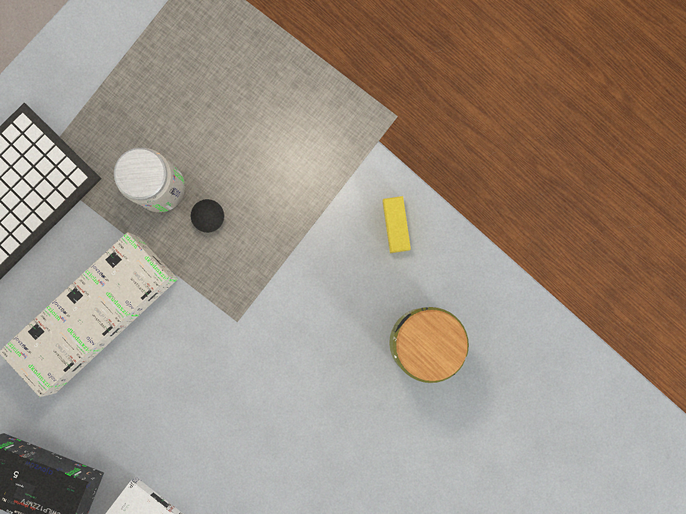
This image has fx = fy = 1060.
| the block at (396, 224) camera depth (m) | 1.25 |
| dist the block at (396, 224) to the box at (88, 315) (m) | 0.37 |
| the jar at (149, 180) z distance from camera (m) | 1.15 |
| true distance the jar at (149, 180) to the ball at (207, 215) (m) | 0.11 |
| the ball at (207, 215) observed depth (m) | 1.24 |
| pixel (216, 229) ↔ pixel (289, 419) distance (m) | 0.24 |
